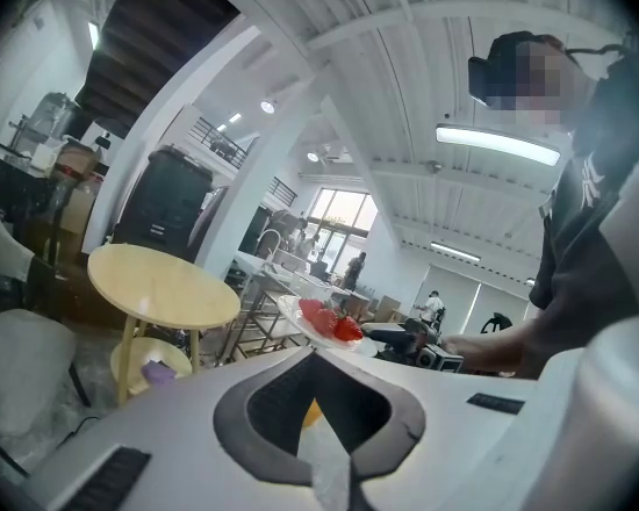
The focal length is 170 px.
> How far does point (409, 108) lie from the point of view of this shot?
1.37 meters
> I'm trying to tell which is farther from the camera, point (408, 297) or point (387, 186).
point (408, 297)
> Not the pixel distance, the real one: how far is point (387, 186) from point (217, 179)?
5.21 meters
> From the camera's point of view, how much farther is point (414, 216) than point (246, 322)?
2.36 meters
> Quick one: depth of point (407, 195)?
2.88 meters
